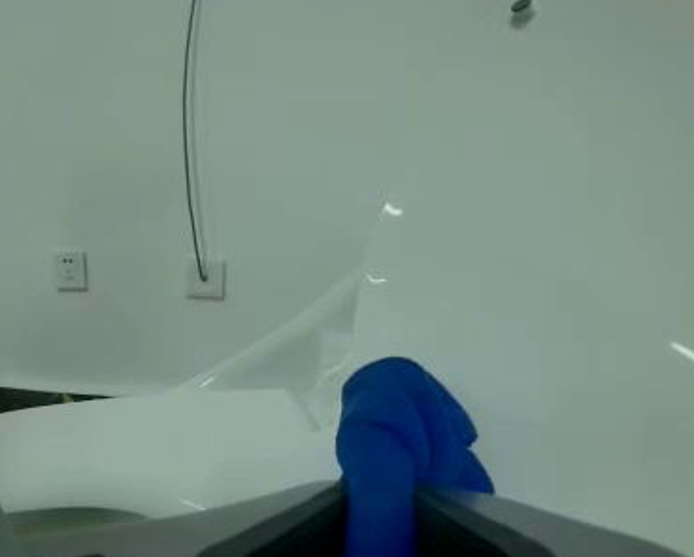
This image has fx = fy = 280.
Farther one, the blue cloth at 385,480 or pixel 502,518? The blue cloth at 385,480.
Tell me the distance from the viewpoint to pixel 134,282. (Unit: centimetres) Approx. 60 centimetres.
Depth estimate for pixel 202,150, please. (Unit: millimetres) Approx. 594 millimetres.
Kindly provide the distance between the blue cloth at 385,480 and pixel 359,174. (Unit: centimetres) Approx. 69 centimetres.
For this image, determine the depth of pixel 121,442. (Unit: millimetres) Approx. 123 millimetres.
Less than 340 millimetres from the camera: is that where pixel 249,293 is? No.
